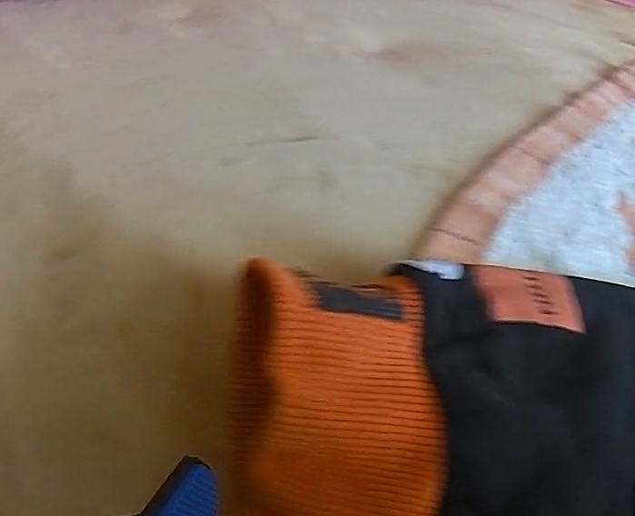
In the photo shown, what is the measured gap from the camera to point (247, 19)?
10.92 inches

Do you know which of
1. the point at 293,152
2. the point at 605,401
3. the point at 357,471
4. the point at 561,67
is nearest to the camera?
the point at 357,471

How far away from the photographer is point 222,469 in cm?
14.3

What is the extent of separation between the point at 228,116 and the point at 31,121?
8.3 cm

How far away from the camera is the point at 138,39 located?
0.249m

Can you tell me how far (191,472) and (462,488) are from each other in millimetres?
67

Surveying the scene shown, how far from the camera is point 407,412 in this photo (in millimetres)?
130

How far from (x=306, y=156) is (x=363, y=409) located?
120 mm

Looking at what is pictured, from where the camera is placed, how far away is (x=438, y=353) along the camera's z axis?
0.485 feet

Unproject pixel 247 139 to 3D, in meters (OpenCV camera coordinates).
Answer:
(-0.028, -0.047, 0.218)

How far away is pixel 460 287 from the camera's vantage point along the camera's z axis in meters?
0.168

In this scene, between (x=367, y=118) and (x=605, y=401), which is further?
(x=367, y=118)

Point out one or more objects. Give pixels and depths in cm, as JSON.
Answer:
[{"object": "orange cuff", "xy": [330, 428], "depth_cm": 12.0}]

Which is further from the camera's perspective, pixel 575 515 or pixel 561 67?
pixel 561 67

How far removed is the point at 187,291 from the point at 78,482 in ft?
0.220

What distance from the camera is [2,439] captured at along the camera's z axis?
13.6cm

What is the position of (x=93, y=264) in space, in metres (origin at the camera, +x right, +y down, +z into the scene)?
(-0.073, 0.001, 0.171)

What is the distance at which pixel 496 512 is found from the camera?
124mm
